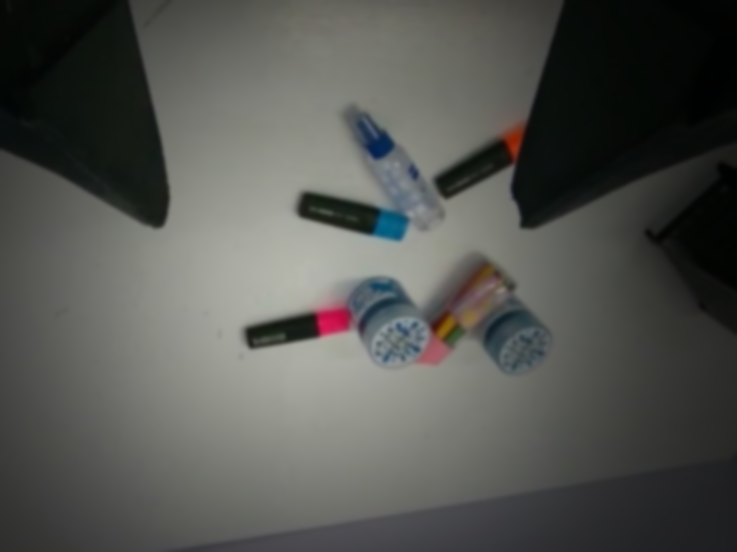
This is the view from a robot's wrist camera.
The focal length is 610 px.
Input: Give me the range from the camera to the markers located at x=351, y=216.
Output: Estimated at 55.3 centimetres.
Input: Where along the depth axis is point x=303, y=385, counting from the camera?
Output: Close to 65.7 centimetres.
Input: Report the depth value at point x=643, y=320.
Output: 77.6 centimetres.
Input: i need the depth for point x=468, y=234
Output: About 62.5 centimetres from the camera.
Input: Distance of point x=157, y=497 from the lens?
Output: Roughly 67.4 centimetres from the viewpoint.
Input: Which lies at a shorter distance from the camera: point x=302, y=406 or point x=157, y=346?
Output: Looks like point x=157, y=346.
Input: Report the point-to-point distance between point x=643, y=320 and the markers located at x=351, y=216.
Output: Close to 43.6 centimetres.
